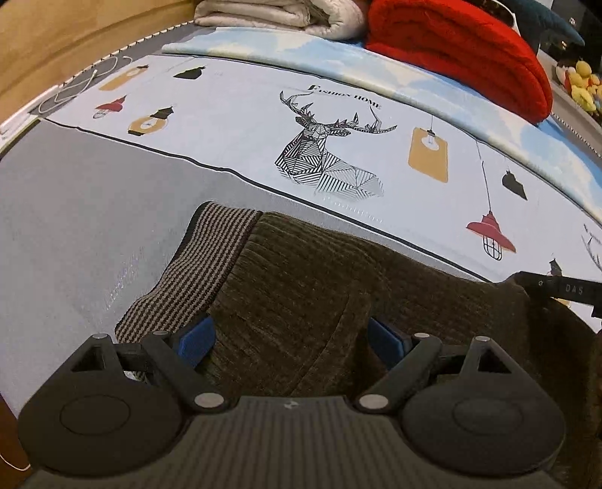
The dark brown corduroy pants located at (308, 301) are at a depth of 17 cm.
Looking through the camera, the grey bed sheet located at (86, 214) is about 24 cm away.
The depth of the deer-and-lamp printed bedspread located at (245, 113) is 36 cm.
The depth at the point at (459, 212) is 29 cm.
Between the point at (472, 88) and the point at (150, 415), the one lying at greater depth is the point at (472, 88).
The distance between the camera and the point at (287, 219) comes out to 19 cm.
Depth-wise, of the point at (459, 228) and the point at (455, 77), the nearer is the point at (459, 228).
